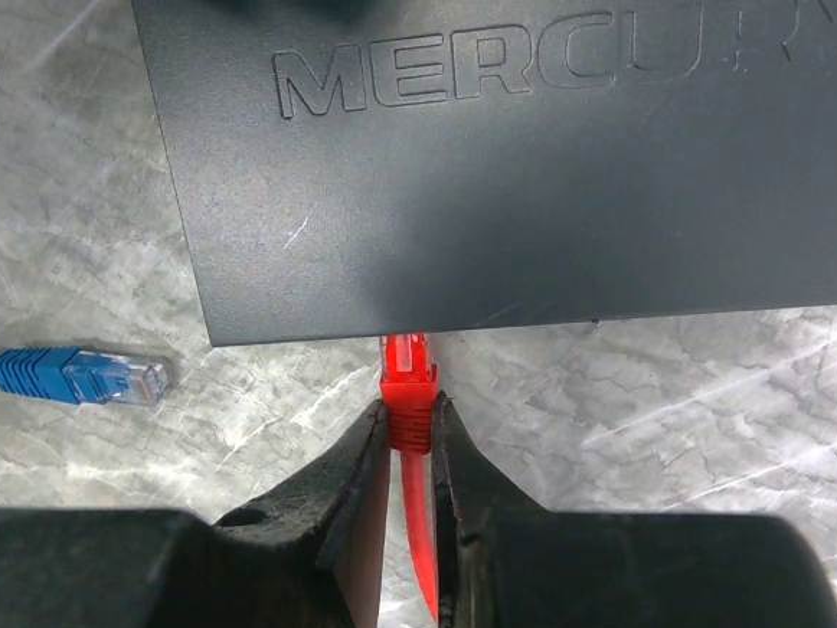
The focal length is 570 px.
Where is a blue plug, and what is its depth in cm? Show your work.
Position in the image: (97, 376)
Edges: (63, 402), (64, 347)
Size in the image = sqrt((64 - 63)**2 + (402 - 347)**2) = 55 px
Real size ~ 1.4 cm
Distance = focal length * real size / size in the image = 570 * 1.4 / 55 = 14.5 cm
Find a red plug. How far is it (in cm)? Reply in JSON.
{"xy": [406, 378], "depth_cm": 13.9}
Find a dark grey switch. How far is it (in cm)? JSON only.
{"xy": [535, 159], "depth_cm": 10.5}
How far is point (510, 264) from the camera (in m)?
0.11
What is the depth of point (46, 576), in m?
0.03
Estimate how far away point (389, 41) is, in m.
0.10
